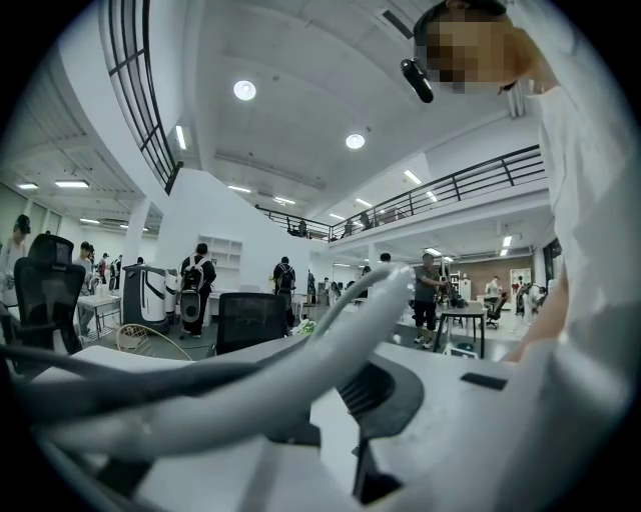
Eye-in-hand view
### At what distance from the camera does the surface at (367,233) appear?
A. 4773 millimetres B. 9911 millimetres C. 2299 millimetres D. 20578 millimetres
A

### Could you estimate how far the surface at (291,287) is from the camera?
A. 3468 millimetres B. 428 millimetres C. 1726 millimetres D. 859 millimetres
A

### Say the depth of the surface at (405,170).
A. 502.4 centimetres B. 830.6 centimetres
A

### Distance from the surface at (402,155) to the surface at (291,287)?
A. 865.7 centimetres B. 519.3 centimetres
B

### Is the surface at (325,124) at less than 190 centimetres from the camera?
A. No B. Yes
A

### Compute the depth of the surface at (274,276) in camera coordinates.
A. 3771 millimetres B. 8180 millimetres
A

